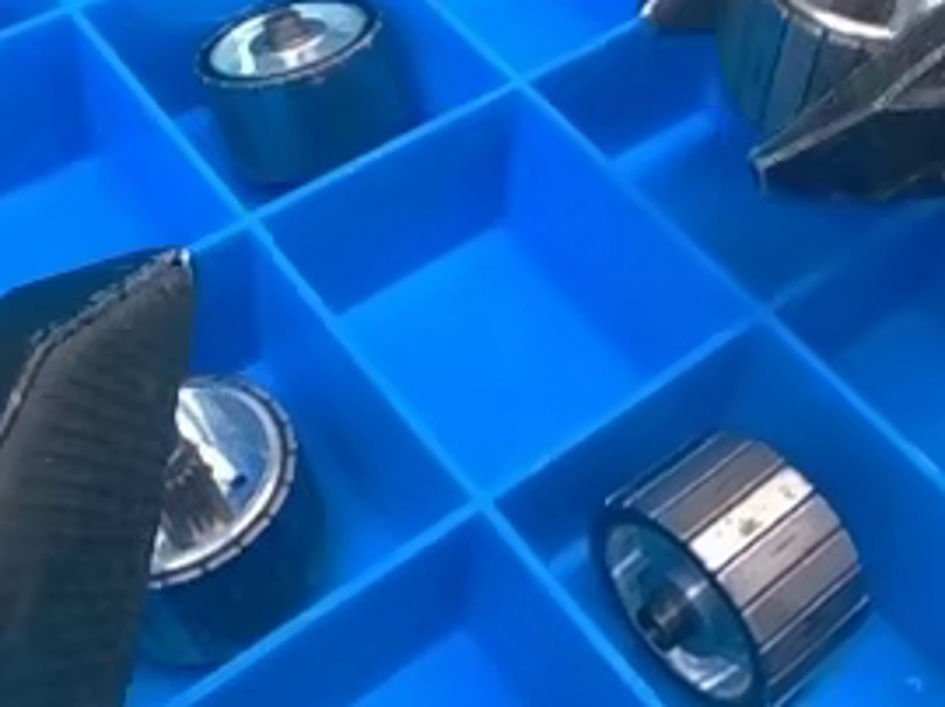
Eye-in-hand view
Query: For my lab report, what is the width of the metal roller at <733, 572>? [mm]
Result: 32 mm
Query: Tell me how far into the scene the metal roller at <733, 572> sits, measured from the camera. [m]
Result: 0.175 m
